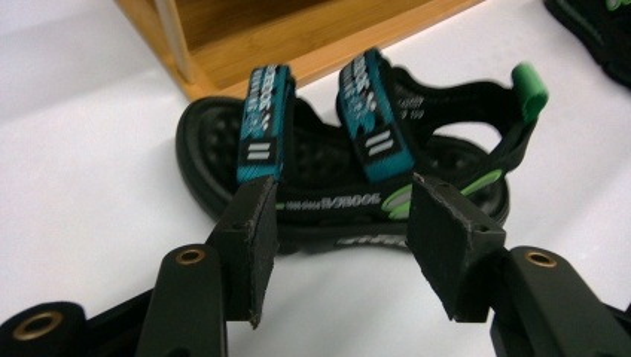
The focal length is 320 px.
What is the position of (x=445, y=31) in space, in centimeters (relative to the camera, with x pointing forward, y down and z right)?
(30.3, -13.8, 12.5)

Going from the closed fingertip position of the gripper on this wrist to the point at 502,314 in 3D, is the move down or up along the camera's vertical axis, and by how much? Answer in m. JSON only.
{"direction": "down", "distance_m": 0.022}

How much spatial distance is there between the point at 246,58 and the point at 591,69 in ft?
1.039

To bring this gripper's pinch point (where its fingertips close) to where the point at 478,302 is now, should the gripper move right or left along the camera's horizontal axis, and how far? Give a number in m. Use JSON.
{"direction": "right", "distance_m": 0.027}

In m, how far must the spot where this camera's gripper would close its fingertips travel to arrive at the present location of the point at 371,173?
0.027

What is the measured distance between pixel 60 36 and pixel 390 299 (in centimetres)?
29.8

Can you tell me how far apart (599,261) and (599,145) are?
0.341ft

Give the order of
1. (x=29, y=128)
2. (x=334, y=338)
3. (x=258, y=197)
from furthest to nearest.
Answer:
1. (x=29, y=128)
2. (x=334, y=338)
3. (x=258, y=197)

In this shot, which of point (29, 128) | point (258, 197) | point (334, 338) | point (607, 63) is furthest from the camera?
point (607, 63)

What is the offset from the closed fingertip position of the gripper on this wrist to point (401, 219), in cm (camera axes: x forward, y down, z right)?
(4.8, 1.4, 3.3)

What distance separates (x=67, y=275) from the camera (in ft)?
0.529

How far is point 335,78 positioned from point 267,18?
3.41 inches

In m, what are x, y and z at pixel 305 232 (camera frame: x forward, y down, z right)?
(0.159, 0.027, -0.004)

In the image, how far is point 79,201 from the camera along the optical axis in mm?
181

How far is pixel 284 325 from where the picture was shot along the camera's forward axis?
0.162m

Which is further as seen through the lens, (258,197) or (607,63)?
(607,63)

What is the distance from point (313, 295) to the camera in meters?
0.171

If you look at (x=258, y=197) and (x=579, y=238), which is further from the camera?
(x=579, y=238)

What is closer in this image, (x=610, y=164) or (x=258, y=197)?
(x=258, y=197)

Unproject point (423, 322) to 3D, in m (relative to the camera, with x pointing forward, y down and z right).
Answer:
(0.170, 0.077, 0.058)

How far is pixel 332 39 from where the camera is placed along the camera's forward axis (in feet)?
0.898

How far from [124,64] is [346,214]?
20.3 cm

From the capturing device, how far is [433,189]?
3.40 inches

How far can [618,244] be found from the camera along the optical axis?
20.6cm

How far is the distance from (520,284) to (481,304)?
1.6cm

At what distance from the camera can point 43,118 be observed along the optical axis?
205 mm

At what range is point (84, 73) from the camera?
22.7 centimetres
